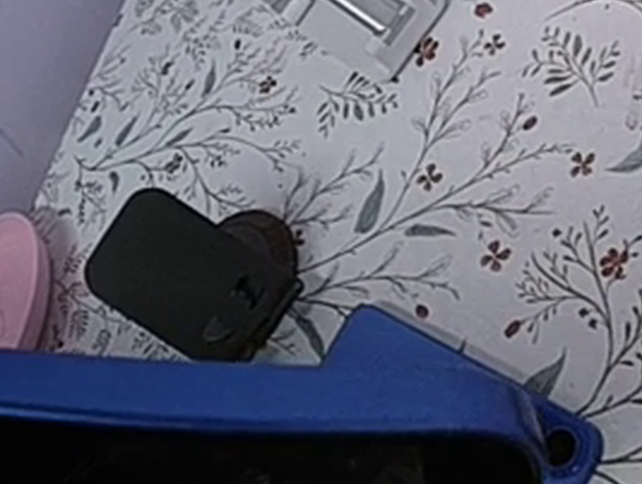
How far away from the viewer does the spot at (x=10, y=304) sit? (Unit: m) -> 0.629
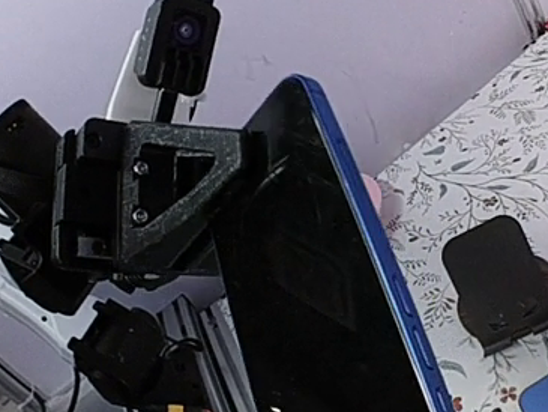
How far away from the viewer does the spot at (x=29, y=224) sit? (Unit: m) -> 0.283
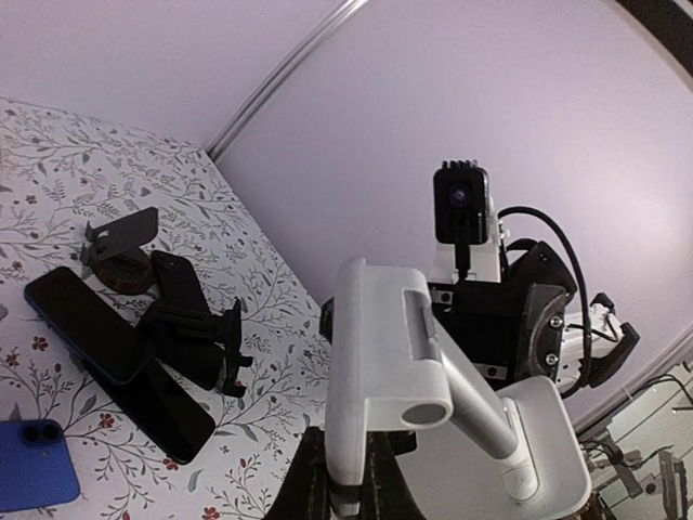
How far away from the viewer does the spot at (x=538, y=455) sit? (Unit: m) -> 0.109
